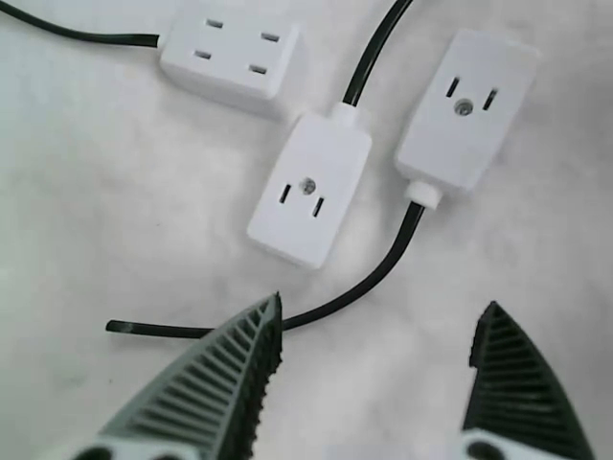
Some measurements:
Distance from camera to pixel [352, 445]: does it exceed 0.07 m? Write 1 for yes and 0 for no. 1
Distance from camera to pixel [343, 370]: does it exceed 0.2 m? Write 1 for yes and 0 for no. 0
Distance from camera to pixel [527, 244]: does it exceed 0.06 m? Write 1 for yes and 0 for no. 1
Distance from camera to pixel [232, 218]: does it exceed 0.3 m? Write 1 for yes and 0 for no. 0
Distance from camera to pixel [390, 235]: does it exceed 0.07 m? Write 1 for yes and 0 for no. 1
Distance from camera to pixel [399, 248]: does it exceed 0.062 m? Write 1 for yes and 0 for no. 1
